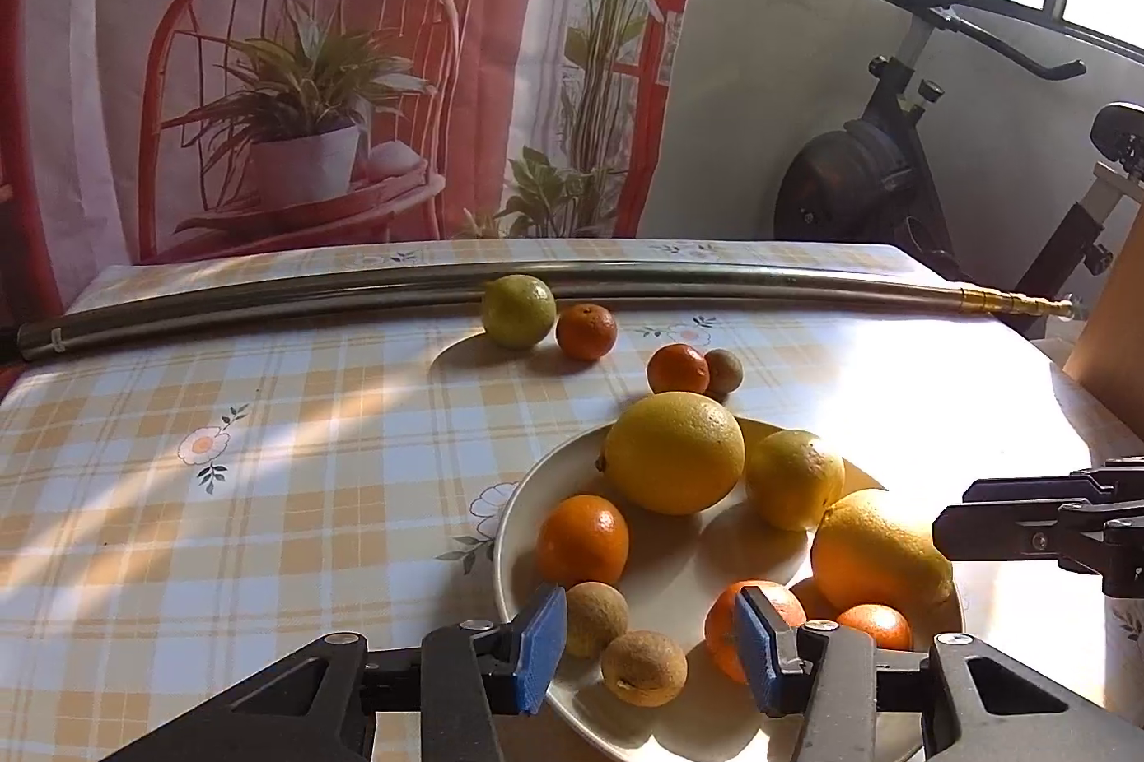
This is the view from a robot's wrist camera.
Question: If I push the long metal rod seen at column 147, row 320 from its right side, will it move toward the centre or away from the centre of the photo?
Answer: away from the centre

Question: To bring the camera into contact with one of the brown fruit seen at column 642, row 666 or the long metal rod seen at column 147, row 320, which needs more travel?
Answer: the long metal rod

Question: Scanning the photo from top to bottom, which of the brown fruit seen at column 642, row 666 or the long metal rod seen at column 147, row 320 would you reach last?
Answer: the brown fruit

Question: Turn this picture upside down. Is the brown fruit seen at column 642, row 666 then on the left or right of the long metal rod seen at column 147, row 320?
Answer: left

